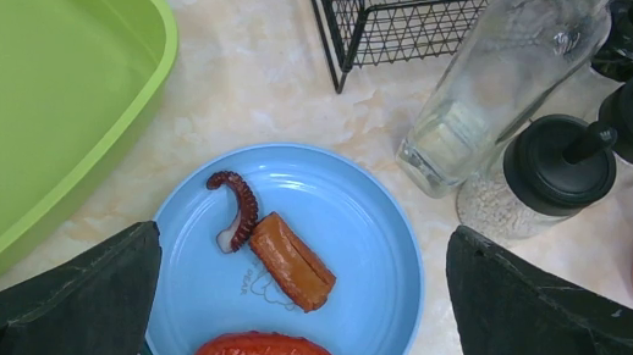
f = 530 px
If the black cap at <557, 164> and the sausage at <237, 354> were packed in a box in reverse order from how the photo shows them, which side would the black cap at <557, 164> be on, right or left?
Left
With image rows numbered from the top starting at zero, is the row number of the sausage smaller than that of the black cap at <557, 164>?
No
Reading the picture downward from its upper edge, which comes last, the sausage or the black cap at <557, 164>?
The sausage
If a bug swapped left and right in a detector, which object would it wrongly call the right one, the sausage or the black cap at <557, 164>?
The sausage
